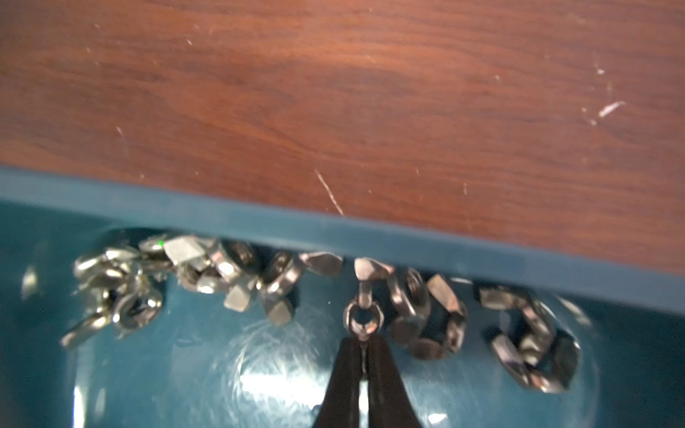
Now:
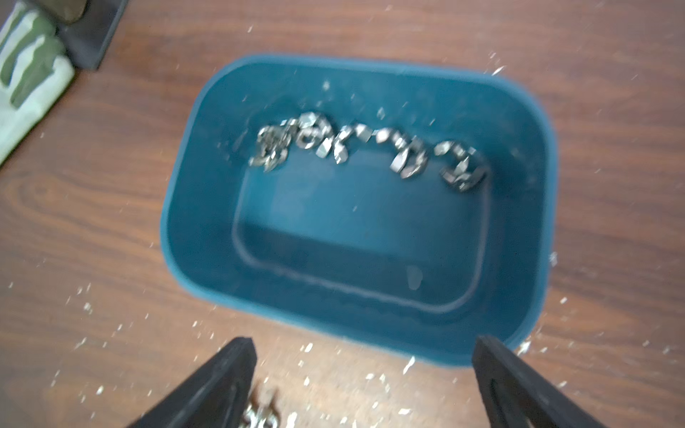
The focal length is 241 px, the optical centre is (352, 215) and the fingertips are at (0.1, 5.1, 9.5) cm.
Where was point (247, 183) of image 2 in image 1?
[88, 363]
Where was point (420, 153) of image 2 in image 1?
[451, 319]
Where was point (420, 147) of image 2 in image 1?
[450, 303]
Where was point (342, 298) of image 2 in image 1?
out of view
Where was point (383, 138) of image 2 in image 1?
[365, 272]
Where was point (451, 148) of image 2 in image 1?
[513, 301]
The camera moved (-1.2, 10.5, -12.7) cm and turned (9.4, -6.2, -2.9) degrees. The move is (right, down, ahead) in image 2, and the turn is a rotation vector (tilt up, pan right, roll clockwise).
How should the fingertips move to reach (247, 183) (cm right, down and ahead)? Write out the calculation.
Match in image 1: (88, 363)
Lens distortion: small
With the camera's turn undone = (88, 363) rotated by (-9.4, 6.2, 2.9) degrees = (107, 389)
Shift in y = 389 - 183 = 206 px
Pixels from centre = 389 - 215 = 174 px
Depth = (focal length × move down - pixels from centre × move ahead) / shift = (241 × 10.5 - 174 × (-12.7)) / 206 = (2530.5 - (-2209.8)) / 206 = 4740.3 / 206 = 23.0 cm
Right of the camera ≈ -10.2 cm
Down from the camera ≈ -2.9 cm
Offset = (right, down, depth) - fingertips = (-10.2, -2.9, 23.0) - (0.1, 5.1, 9.5) = (-10.3, -8.0, 13.5) cm
Would the fingertips close on that exact spot? no
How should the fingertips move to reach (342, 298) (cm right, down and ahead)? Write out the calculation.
Match in image 1: out of view, so can't triangulate
Depth ≈ 20.0 cm
Right of the camera ≈ -0.9 cm
Down from the camera ≈ 6.5 cm
Offset = (right, down, depth) - fingertips = (-0.9, 6.5, 20.0) - (0.1, 5.1, 9.5) = (-1.0, 1.4, 10.5) cm
Would the fingertips close on that exact spot? no
